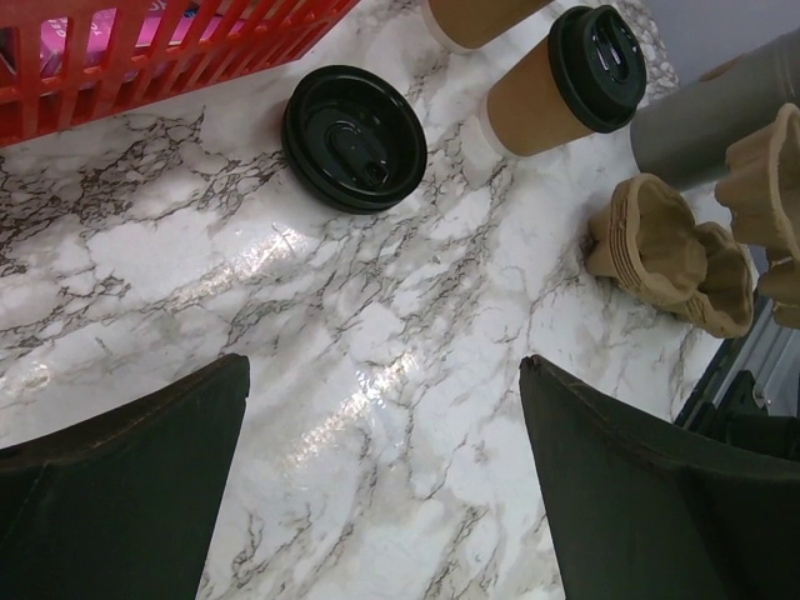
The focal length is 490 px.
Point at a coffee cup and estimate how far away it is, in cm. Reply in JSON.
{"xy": [576, 88], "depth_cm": 32.0}
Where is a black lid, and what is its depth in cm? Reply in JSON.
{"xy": [354, 136], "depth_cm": 30.9}
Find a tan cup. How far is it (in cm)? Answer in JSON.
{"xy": [465, 25], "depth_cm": 36.4}
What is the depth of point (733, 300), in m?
0.48
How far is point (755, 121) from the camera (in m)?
0.45
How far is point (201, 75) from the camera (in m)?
0.25
